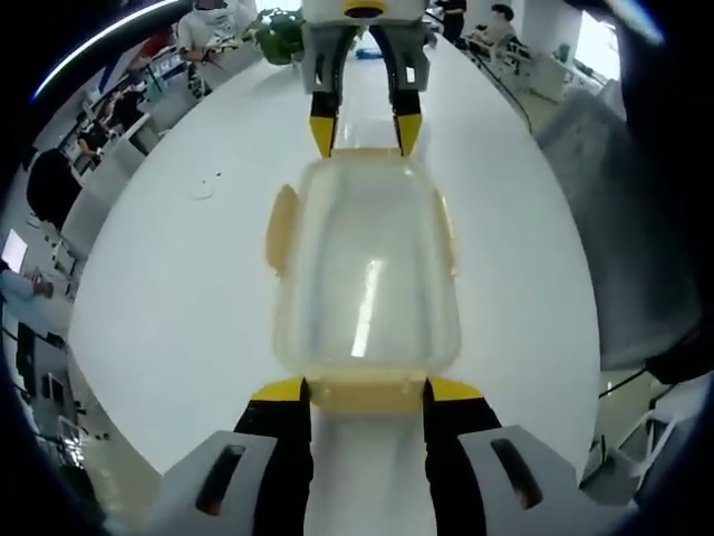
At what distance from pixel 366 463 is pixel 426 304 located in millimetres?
155

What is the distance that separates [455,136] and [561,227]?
0.22 metres

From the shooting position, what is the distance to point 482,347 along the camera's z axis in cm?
19.2

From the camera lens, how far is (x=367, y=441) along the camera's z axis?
0.543 feet

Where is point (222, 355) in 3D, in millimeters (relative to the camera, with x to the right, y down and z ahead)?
(-153, 95, 209)

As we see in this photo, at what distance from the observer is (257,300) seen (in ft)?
0.77

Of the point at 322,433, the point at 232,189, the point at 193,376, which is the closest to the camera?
the point at 322,433

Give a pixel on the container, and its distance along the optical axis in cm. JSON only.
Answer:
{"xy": [366, 274], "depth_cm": 19.8}

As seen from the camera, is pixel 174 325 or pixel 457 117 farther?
pixel 457 117

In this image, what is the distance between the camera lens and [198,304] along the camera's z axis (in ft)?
0.78

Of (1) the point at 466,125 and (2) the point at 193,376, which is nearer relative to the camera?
(2) the point at 193,376

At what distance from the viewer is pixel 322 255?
208mm

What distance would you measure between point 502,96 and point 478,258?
0.55 meters

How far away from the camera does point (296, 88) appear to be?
505mm

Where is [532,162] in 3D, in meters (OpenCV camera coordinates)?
(0.289, -0.180, 0.298)

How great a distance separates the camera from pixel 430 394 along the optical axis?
0.293 feet

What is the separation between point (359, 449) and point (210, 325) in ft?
0.68

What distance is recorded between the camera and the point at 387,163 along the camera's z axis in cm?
20.3
